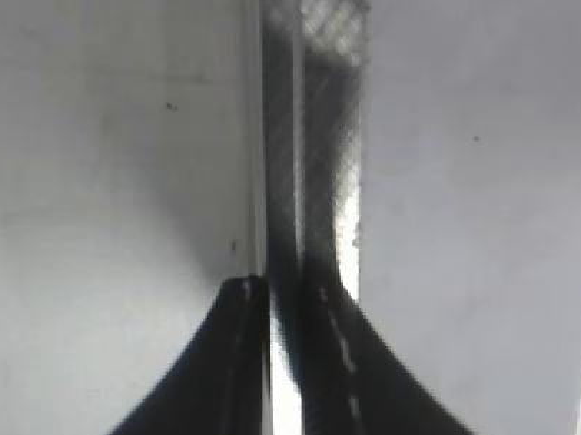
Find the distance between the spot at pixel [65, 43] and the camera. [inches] 3.9
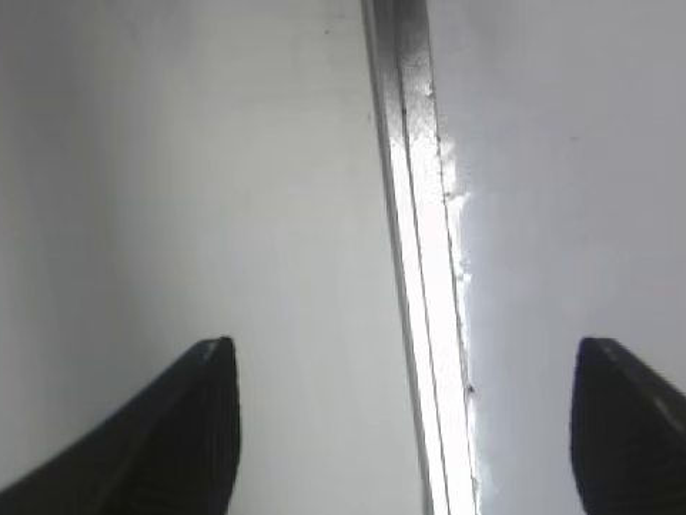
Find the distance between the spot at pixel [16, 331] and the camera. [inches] 9.9
